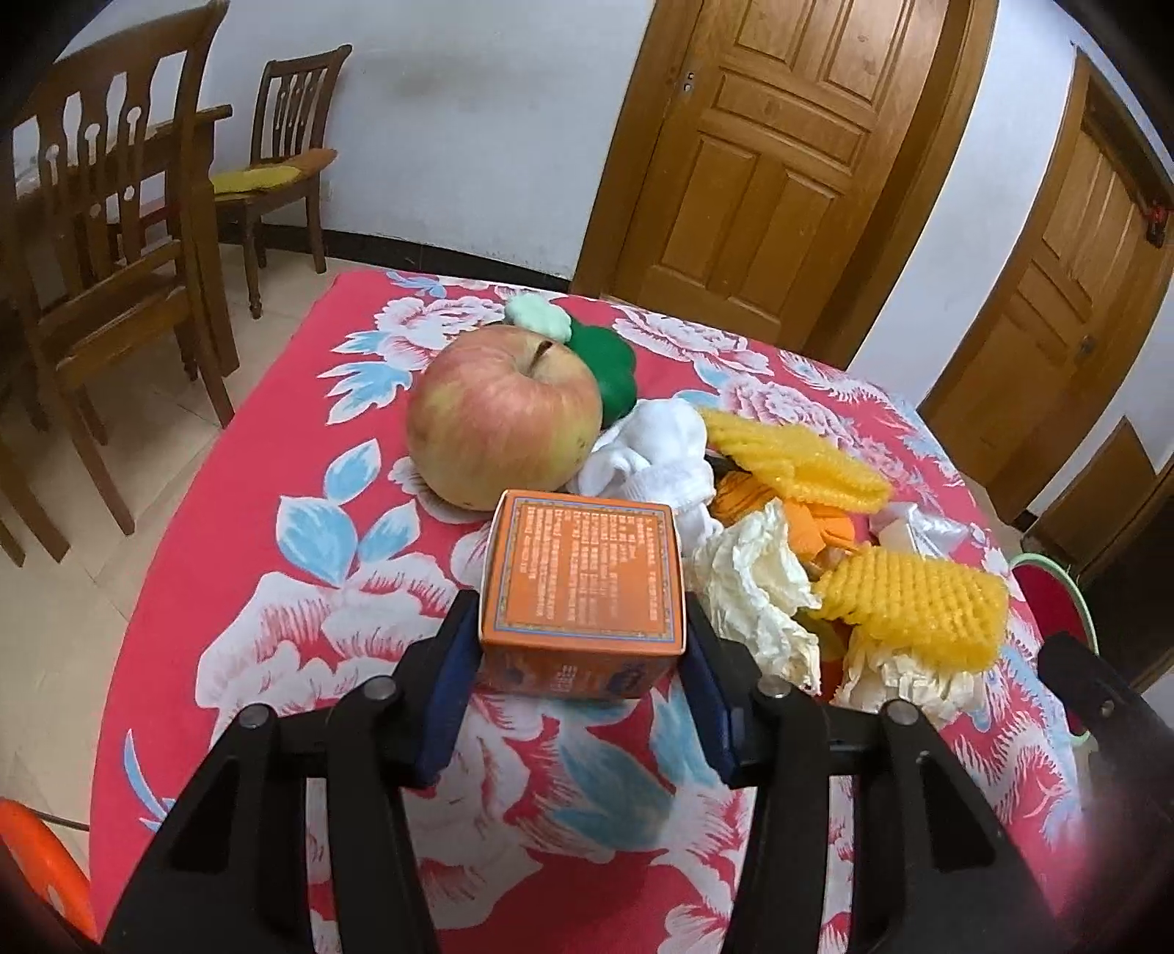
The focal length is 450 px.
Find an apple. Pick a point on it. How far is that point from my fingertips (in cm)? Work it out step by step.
Where the fingertips would meet: pixel (580, 603), depth ≈ 13.1 cm
Apple: pixel (505, 417), depth ≈ 13.9 cm
Forward = object depth - fingertip depth = 13.9 - 13.1 = 0.8 cm
Right of the fingertips ≈ -2.4 cm
Down from the fingertips ≈ -5.6 cm
Distance = √(forward² + right² + down²) = √(0.8² + (-2.4)² + (-5.6)²) = 6.1 cm
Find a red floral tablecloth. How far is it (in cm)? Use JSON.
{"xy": [243, 558], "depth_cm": 13.8}
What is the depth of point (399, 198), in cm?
128.5
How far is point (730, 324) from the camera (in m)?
1.580
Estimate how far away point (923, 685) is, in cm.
11.0
